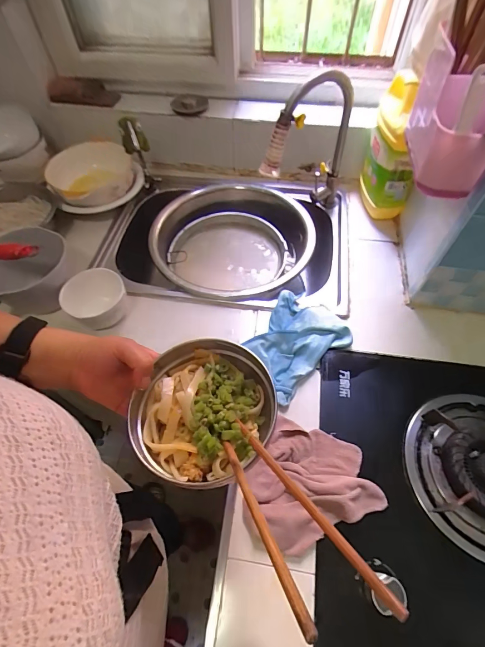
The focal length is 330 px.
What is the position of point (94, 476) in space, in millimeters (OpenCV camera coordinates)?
(-104, 107, 231)

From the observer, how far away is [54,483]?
0.201m

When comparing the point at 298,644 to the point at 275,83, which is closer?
the point at 298,644

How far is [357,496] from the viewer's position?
0.425 metres

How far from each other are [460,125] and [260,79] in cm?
50.3

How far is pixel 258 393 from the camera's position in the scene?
0.346 metres

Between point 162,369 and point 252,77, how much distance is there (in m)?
0.691

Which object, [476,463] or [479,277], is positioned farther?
[479,277]

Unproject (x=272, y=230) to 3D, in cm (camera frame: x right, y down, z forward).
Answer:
(6.9, -21.0, 74.6)

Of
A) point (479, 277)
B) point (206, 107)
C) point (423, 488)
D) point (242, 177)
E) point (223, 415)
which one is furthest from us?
point (242, 177)

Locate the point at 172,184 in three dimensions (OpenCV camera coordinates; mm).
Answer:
(-162, -324, 765)

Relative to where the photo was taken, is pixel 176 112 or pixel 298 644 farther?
pixel 176 112

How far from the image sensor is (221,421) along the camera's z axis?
31.4 centimetres

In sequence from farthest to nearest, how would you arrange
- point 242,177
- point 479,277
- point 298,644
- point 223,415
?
point 242,177 > point 479,277 > point 298,644 > point 223,415

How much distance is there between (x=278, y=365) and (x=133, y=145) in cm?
47.7

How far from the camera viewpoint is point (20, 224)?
2.201 feet

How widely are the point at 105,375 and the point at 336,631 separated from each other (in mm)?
388

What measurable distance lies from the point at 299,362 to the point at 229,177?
1.667 ft

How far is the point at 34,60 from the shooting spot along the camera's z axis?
0.650 meters

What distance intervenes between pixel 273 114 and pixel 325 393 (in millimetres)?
634

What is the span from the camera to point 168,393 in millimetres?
338

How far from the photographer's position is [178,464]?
312 millimetres

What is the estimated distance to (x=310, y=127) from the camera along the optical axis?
0.677 meters
